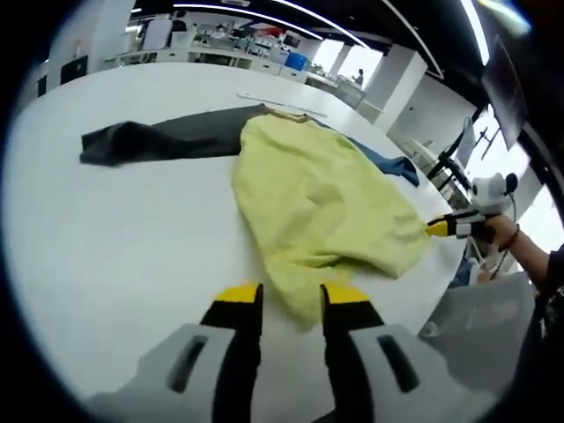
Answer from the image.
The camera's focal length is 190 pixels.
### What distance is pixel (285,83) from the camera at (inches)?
That's 30.4 inches.

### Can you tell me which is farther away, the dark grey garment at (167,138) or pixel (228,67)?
Probably pixel (228,67).

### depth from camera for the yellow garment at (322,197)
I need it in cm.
It's about 22.5 centimetres away.

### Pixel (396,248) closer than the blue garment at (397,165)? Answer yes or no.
Yes

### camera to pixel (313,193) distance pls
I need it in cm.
It's 22.2 centimetres away.

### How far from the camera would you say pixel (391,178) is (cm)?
40.6 centimetres.

